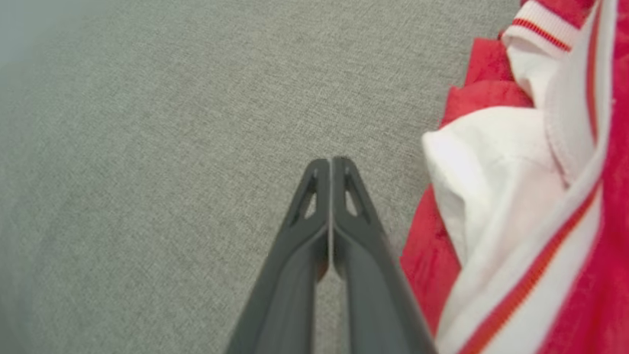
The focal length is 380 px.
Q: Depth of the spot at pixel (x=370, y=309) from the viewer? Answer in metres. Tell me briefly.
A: The spot at pixel (x=370, y=309) lies at roughly 0.066 metres from the camera.
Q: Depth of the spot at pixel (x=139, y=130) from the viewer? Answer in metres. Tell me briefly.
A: The spot at pixel (x=139, y=130) lies at roughly 0.226 metres from the camera.
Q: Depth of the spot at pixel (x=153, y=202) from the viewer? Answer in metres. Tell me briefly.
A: The spot at pixel (x=153, y=202) lies at roughly 0.194 metres from the camera.
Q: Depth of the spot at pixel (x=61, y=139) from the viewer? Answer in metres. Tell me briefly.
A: The spot at pixel (x=61, y=139) lies at roughly 0.260 metres from the camera.
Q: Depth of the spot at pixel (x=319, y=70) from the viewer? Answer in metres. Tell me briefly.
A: The spot at pixel (x=319, y=70) lies at roughly 0.192 metres from the camera.
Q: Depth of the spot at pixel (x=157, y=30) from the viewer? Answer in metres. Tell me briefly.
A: The spot at pixel (x=157, y=30) lies at roughly 0.283 metres from the camera.
